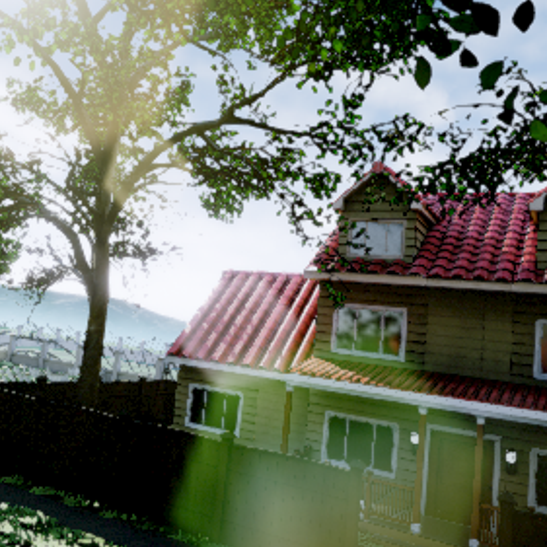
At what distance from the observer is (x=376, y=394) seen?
15426 millimetres

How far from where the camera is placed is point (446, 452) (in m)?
16.6

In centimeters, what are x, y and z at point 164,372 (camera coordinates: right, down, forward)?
(-707, 621, 3906)

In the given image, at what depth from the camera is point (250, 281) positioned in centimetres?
2314

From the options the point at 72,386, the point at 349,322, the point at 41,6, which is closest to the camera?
the point at 41,6

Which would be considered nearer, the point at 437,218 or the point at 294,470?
the point at 294,470

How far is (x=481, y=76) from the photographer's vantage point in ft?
12.3

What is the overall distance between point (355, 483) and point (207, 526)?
3.46 meters

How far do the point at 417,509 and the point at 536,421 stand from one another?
10.6 ft

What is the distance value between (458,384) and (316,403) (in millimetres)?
4045

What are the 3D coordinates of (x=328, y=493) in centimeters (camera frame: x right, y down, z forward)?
(96, 423, 1256)

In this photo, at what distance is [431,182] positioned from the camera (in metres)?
11.5

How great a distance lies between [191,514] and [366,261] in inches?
325

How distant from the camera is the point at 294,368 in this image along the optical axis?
16693 millimetres

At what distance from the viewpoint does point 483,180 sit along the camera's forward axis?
1121 cm

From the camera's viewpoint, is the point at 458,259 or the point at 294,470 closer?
the point at 294,470

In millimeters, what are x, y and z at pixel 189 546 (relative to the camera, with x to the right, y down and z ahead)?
(-1791, 5550, 12911)

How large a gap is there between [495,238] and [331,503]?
904 cm

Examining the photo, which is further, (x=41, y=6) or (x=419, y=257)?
(x=419, y=257)

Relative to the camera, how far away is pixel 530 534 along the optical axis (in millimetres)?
11189

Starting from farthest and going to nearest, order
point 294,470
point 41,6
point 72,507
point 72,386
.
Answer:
point 72,386, point 72,507, point 294,470, point 41,6

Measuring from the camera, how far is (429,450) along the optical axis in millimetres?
16757

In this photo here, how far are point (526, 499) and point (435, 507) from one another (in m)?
2.09
